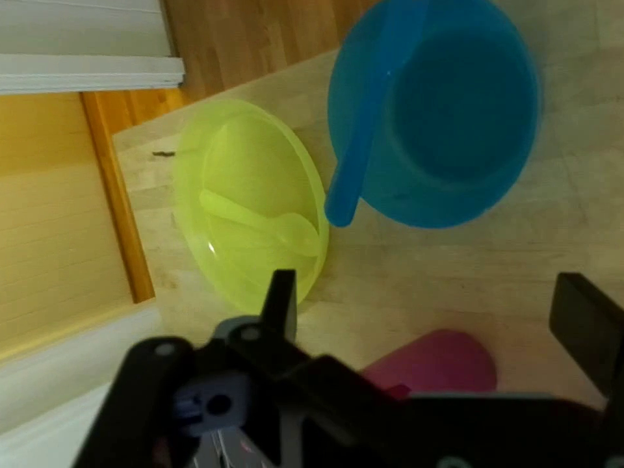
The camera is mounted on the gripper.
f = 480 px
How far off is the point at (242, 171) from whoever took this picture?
0.42 m
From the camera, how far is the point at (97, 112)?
2.55 m
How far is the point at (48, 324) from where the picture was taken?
2.41 m
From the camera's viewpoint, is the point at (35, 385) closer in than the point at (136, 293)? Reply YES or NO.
YES
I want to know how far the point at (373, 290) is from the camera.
0.35 m
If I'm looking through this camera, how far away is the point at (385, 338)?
0.36 m
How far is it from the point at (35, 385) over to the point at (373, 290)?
1.58 m
